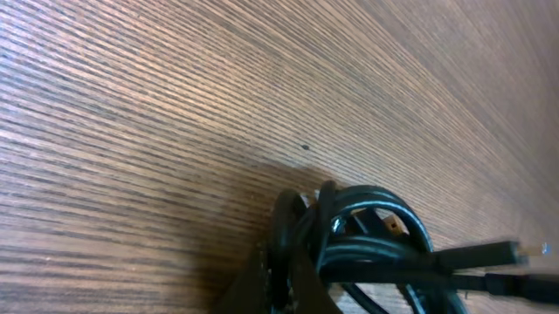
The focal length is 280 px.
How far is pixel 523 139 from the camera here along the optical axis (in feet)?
0.943

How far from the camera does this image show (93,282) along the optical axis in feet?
0.283

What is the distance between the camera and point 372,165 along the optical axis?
0.158 meters

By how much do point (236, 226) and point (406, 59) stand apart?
144 millimetres

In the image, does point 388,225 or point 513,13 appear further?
point 513,13

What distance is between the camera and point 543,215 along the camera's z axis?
324mm

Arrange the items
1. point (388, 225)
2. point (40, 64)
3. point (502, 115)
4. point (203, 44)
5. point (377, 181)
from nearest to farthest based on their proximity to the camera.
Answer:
point (40, 64) → point (203, 44) → point (388, 225) → point (377, 181) → point (502, 115)

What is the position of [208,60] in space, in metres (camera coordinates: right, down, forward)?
(-0.027, -0.036, 0.106)

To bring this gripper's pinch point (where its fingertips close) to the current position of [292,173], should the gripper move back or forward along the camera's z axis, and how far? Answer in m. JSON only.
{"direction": "forward", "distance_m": 0.032}

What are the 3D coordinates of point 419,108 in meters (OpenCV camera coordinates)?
(0.091, -0.032, 0.183)

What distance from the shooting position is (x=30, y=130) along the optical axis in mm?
78

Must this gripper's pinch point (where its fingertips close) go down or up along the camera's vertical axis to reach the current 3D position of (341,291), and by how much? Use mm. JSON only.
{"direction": "down", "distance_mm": 35}

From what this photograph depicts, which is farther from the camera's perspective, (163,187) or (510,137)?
(510,137)

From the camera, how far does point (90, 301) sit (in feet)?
0.281

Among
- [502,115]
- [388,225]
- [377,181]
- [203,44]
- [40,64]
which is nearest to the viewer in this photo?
[40,64]

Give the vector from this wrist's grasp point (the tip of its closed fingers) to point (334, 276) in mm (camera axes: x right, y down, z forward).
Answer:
(21, 10, 9)

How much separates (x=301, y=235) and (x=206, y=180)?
0.040 meters

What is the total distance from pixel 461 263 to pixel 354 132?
0.266 feet

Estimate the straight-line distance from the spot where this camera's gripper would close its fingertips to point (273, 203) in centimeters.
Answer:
3.0

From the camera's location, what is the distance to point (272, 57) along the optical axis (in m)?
0.121

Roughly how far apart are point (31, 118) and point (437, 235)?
0.224m

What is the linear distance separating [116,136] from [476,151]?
0.835 ft

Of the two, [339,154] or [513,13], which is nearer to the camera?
[339,154]

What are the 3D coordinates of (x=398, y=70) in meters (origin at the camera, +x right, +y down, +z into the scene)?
(0.072, -0.053, 0.170)

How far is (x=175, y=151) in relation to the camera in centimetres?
9.9

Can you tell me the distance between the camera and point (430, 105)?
0.624 feet

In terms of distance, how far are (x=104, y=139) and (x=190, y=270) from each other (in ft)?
0.177
